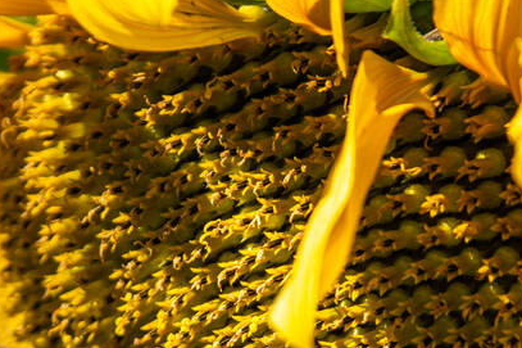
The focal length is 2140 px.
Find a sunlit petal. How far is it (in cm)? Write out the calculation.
Position in the image: (345, 193)
Edge pixels: (286, 340), (396, 67)
Size in pixels = √((396 − 286)² + (340 − 67)²) = 294 px
Actual size ≈ 4.9 cm
Distance = focal length × actual size ÷ size in pixels = 2140 × 4.9 ÷ 294 = 35.7 cm
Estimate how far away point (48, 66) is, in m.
0.44
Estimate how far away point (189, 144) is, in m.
0.41
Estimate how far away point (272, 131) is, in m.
0.41
